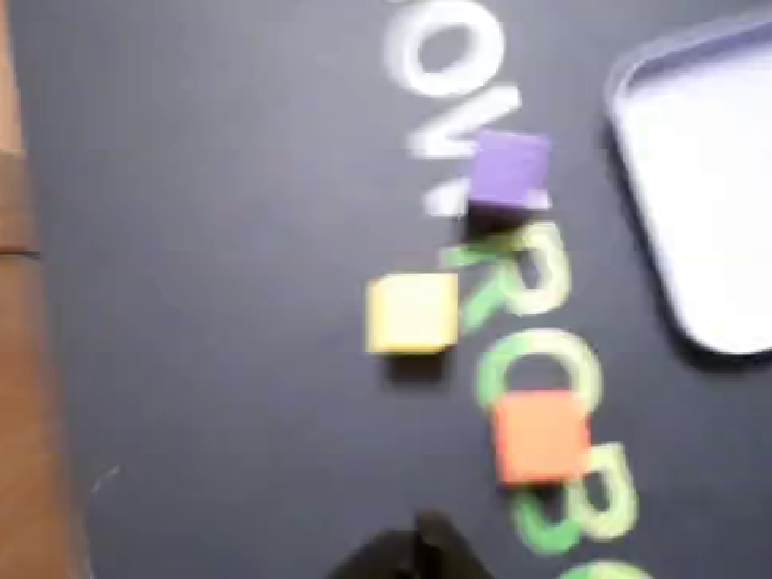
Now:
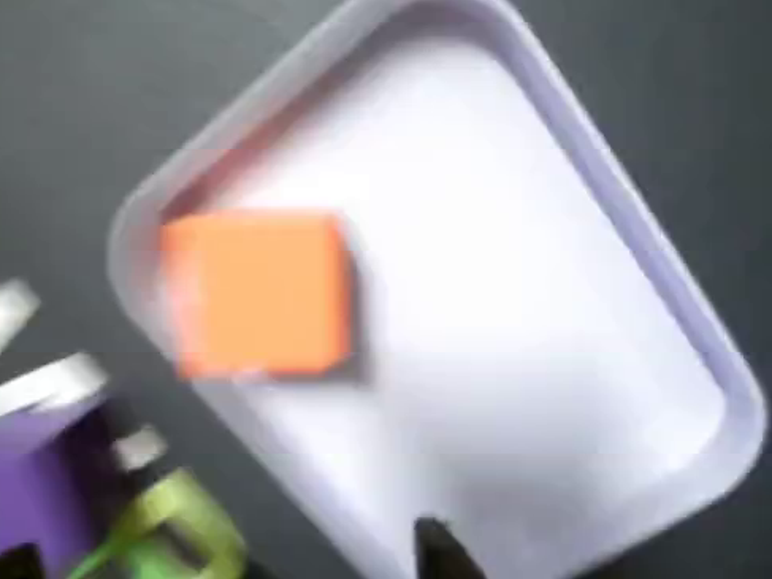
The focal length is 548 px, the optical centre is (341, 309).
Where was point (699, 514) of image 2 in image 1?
out of view
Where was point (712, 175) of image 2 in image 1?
out of view
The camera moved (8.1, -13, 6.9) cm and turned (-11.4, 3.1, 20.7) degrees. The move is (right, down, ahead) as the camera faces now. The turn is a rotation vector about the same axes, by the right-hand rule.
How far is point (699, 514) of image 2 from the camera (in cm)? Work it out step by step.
Match in image 1: out of view, so can't triangulate
Depth by eye ≈ 11.9 cm
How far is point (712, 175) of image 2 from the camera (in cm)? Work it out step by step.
Match in image 1: out of view, so can't triangulate
Depth by eye ≈ 9.9 cm
